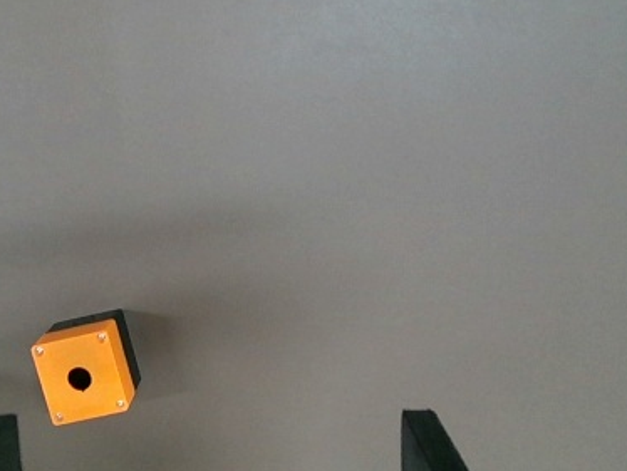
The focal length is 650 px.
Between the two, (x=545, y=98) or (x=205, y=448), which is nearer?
(x=545, y=98)

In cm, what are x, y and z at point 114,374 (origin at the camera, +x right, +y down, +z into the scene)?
(-17.8, 12.4, 57.6)

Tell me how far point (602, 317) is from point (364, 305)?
0.756 feet

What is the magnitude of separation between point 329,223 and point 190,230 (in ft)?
0.437

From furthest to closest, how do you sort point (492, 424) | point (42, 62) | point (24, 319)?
point (492, 424)
point (24, 319)
point (42, 62)

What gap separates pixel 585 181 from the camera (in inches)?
24.82

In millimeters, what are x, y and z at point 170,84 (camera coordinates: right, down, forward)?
(-134, -141, 587)

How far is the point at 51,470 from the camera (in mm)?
660

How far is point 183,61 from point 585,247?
41.9 centimetres

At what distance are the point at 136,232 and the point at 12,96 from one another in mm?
174

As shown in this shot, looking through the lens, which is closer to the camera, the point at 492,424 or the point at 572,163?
the point at 572,163

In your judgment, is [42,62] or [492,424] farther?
[492,424]

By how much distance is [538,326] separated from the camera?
657mm

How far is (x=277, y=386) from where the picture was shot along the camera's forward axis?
655 mm

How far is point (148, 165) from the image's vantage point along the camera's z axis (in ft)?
1.973

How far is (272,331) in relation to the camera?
0.643 metres

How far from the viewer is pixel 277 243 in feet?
2.050

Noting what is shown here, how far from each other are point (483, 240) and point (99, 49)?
0.404 m

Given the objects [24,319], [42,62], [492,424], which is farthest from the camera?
[492,424]

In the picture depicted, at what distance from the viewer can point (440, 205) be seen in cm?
62.7

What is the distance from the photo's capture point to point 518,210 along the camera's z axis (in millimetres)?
632

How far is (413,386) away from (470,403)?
0.059 m

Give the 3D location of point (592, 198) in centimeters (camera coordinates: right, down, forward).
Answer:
(26.1, -3.6, 63.4)
